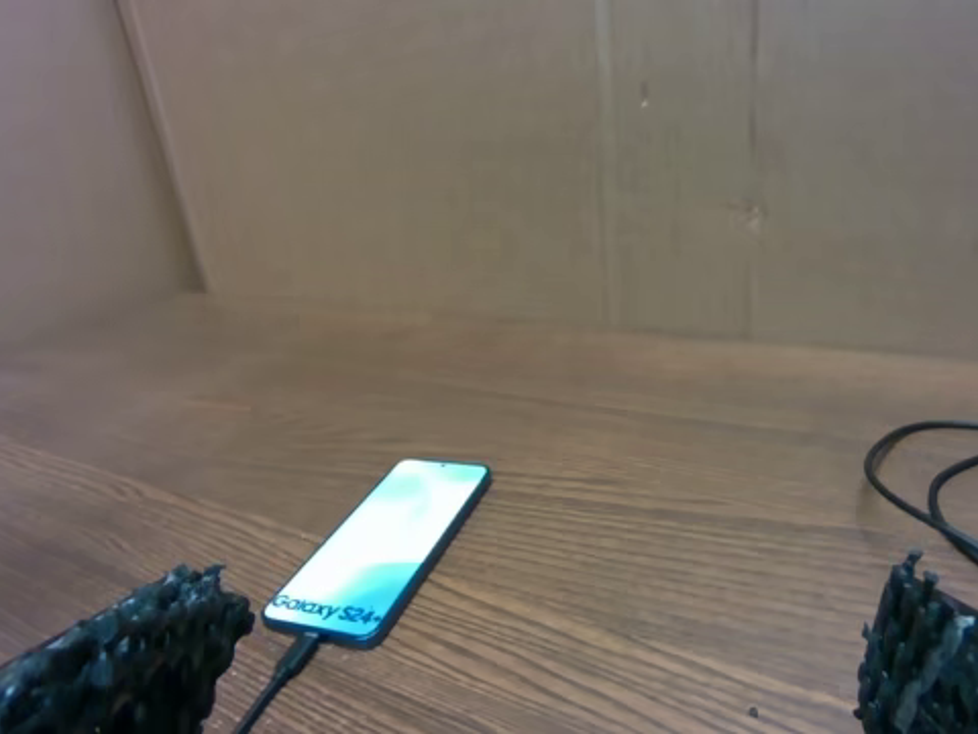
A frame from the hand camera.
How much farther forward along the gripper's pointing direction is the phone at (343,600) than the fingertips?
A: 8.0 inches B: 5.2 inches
A
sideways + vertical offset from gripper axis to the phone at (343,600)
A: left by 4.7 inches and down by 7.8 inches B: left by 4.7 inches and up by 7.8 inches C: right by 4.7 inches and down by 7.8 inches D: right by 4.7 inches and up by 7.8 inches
A
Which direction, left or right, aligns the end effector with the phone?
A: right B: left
B
